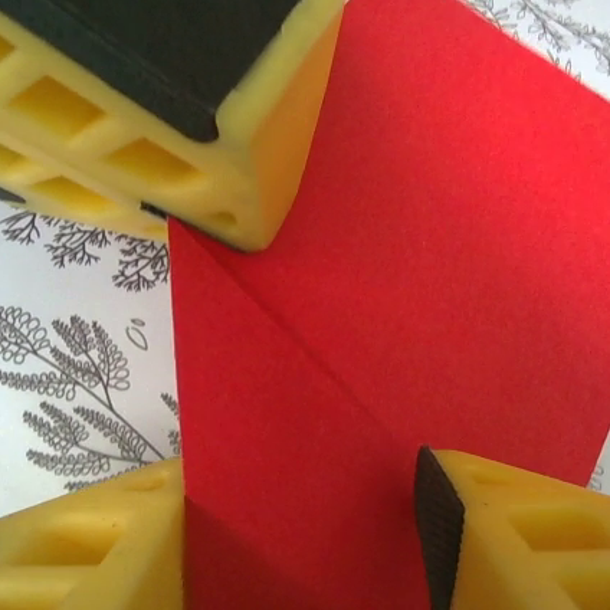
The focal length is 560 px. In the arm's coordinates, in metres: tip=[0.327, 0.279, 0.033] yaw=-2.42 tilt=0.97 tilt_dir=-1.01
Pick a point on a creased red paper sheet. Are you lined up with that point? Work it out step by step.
Creased red paper sheet: at (453, 292)
Where the gripper would land if lowered vertically: (312, 482)
Gap right in the image ≈ 0.034 m
Gap up in the image ≈ 0.042 m
Image right, in the arm's axes = (cos(yaw), sin(yaw)) = (cos(-2.42), sin(-2.42)) = (-0.751, -0.661)
Image up, in the arm's axes = (-sin(yaw), cos(yaw)) = (0.661, -0.751)
Move = gap right · image right + gap up · image up = 0.034 · (-0.751, -0.661) + 0.042 · (0.661, -0.751) = (0.002, -0.054) m
New position = tip + move = (0.327, 0.279) + (0.002, -0.054) = (0.329, 0.225) m
Length of the move = √(0.002² + (-0.054)²) = 0.054 m
Lined up (within 0.02 m)? 0.054 ≥ 0.02, so no
